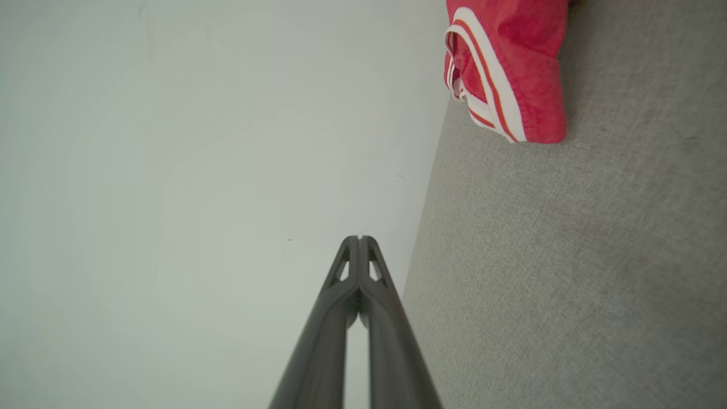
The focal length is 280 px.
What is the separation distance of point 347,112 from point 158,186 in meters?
0.324

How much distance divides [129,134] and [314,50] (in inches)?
12.21

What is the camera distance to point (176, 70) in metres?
0.378

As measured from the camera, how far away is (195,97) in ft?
1.257

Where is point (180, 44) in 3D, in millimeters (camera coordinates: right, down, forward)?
(-248, -218, 370)

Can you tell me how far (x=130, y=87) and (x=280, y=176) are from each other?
0.255 m

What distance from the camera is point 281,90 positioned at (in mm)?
377

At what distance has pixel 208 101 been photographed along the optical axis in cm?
38.4

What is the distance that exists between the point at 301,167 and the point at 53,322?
622 millimetres

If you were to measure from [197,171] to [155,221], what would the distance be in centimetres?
13.1

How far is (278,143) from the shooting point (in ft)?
1.259

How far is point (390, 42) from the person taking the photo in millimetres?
390

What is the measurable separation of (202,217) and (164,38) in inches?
10.23

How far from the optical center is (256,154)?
390 millimetres

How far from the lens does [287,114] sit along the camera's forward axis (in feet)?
1.236

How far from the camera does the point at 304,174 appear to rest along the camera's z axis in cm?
40.8

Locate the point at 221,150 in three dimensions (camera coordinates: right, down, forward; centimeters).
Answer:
(-20.1, -7.7, 39.6)

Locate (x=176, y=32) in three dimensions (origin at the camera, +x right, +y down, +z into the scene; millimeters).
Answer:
(-252, -234, 366)
